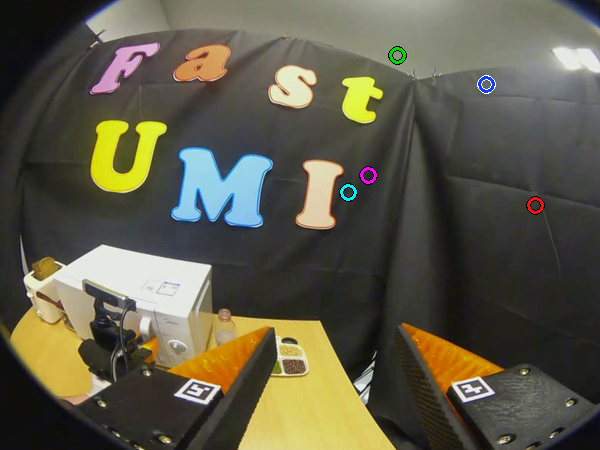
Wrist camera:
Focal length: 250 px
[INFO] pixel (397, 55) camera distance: 100.3 centimeters
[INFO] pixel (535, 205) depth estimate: 40.2 centimeters
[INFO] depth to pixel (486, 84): 54.4 centimeters
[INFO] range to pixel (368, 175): 98.4 centimeters
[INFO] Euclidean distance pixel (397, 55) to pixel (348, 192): 105.1 centimeters
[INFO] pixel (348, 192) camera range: 98.3 centimeters
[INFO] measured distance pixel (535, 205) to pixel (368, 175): 68.6 centimeters
